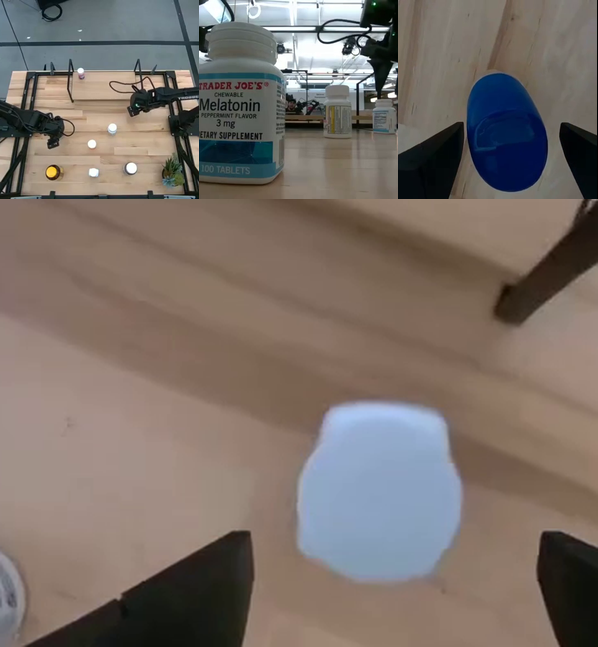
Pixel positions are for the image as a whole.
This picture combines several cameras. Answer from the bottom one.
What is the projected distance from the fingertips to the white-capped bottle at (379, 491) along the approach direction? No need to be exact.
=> 2 centimetres
